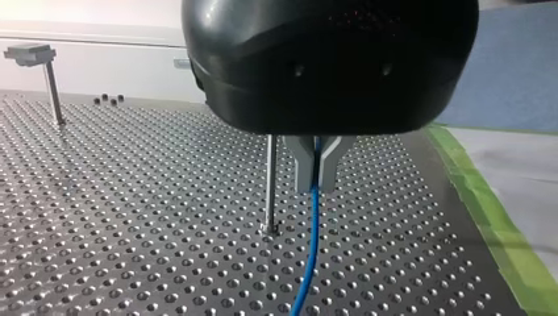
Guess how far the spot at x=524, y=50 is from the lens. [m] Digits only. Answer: 0.944
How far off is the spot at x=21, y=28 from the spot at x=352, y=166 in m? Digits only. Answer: 1.208
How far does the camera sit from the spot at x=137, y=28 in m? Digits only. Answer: 1.334
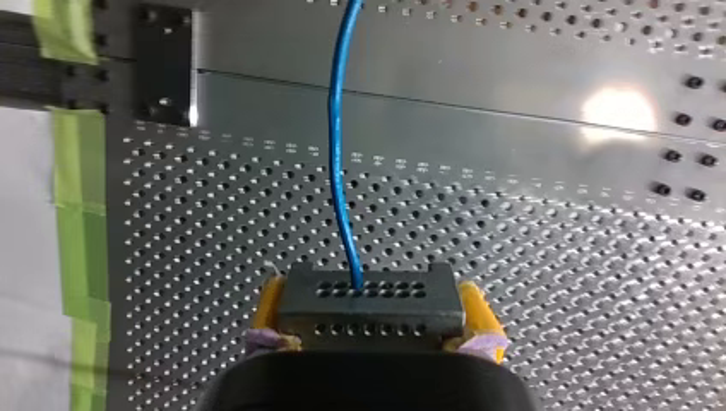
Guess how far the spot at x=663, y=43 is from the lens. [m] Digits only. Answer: 0.415
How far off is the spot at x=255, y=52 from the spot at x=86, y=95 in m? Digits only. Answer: 0.162
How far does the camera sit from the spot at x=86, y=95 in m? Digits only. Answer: 0.465
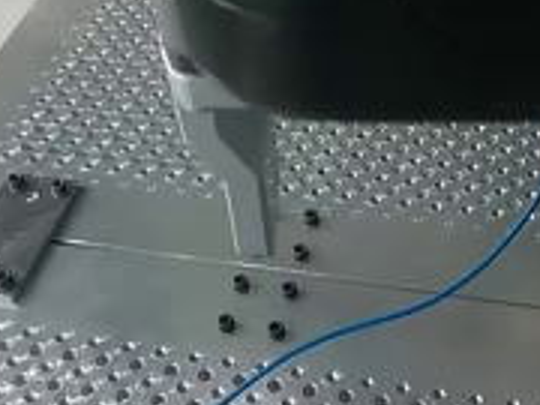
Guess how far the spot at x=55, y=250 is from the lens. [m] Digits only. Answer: 0.591
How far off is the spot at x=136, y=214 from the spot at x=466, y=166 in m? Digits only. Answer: 0.221
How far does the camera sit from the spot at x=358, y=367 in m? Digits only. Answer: 0.506
